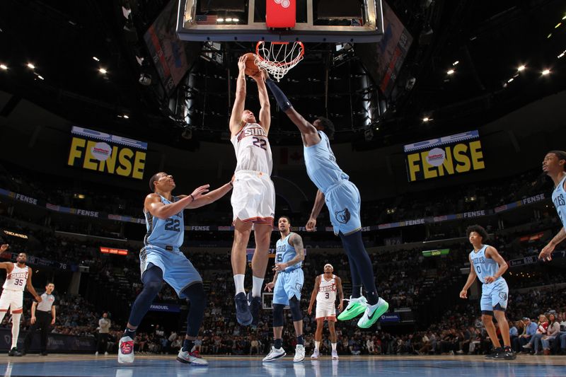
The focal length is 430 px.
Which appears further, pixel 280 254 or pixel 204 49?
pixel 204 49

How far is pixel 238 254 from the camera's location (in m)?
4.91

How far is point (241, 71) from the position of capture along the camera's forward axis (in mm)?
5641

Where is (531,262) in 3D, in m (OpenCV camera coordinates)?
(13.88, 4.11, 24.14)

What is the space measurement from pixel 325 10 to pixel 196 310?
496cm

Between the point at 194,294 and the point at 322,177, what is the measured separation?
7.17 ft

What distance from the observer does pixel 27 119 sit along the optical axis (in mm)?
29031

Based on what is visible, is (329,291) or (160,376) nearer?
(160,376)

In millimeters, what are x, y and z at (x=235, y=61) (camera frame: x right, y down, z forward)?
(-2644, -7010, 23938)

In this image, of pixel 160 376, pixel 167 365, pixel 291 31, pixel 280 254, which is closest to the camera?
pixel 160 376

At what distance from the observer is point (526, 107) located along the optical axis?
93.3ft

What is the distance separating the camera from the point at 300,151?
3412cm

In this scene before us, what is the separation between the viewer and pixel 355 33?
6.48 m

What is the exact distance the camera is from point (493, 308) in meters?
7.58

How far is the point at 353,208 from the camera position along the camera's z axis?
5254mm

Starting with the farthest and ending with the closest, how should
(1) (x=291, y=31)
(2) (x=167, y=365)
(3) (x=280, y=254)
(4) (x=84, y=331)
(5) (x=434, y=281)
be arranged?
(5) (x=434, y=281), (4) (x=84, y=331), (3) (x=280, y=254), (1) (x=291, y=31), (2) (x=167, y=365)

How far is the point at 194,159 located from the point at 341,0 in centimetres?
2962

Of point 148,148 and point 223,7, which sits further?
point 148,148

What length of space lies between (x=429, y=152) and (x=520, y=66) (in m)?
7.92

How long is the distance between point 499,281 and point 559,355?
6254 millimetres

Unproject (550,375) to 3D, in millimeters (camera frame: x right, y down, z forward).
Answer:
(1988, 1396, 3219)

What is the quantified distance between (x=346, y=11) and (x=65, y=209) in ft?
92.8

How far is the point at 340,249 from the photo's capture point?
35.2m
